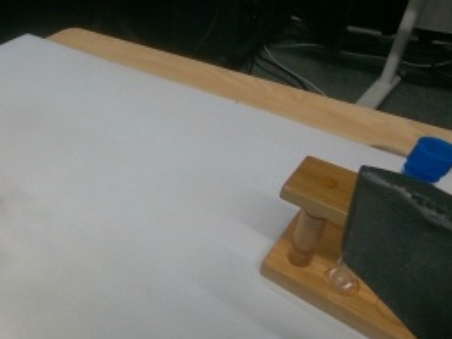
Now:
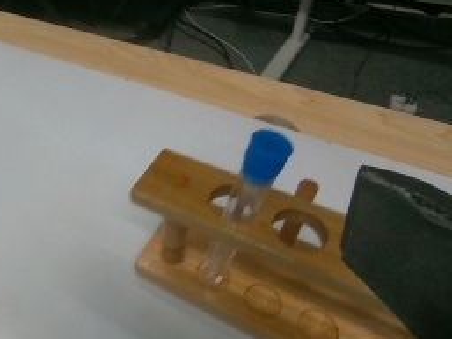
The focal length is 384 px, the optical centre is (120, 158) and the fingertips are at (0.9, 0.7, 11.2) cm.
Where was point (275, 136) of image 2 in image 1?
[441, 142]
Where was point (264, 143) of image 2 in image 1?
[431, 147]
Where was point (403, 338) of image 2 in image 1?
out of view
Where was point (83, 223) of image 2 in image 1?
[206, 225]
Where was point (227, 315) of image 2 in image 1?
[358, 320]
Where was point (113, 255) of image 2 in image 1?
[237, 255]
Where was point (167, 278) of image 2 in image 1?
[295, 278]
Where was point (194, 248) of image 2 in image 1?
[320, 255]
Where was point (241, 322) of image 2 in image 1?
[373, 328]
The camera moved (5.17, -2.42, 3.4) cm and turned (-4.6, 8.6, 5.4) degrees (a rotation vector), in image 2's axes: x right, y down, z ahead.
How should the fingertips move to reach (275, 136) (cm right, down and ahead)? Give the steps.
Match in image 1: (441, 142)
Lens distortion: small
With the camera's turn undone = (441, 142) rotated by (4.6, -8.6, -5.4) degrees = (352, 89)
Disparity in x = 352 - 275 = 77 px
Pixels from centre = 352 - 120 = 232 px
Depth = (focal length * move right - pixels from centre * move ahead) / disparity = (384 * 5.17 - 232 * 3.4) / 77 = (1985.28 - 788.8) / 77 = 1196.48 / 77 = 15.5 cm
Right of the camera = (x - centre x) * depth / focal length = (275 - 120) * 15.5 / 384 = 6.3 cm
Down from the camera = (y - centre y) * depth / focal length = (136 - 158) * 15.5 / 384 = -0.9 cm
Offset = (right, down, depth) - fingertips = (6.3, -0.9, 15.5) - (0.9, 0.7, 11.2) = (5.4, -1.6, 4.3) cm
Between the fingers? no
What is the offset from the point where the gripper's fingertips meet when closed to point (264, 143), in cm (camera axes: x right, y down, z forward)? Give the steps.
Match in image 1: (431, 147)
Lens distortion: small
With the camera's turn undone = (431, 147) rotated by (4.6, -8.6, -5.4) degrees = (344, 95)
Disparity in x = 344 - 264 = 80 px
Pixels from centre = 344 - 120 = 224 px
Depth = (focal length * move right - pixels from centre * move ahead) / disparity = (384 * 5.17 - 224 * 3.4) / 80 = (1985.28 - 761.6) / 80 = 1223.68 / 80 = 15.3 cm
Right of the camera = (x - centre x) * depth / focal length = (264 - 120) * 15.3 / 384 = 5.7 cm
Down from the camera = (y - centre y) * depth / focal length = (143 - 158) * 15.3 / 384 = -0.6 cm
Offset = (right, down, depth) - fingertips = (5.7, -0.6, 15.3) - (0.9, 0.7, 11.2) = (4.8, -1.3, 4.1) cm
Between the fingers? no
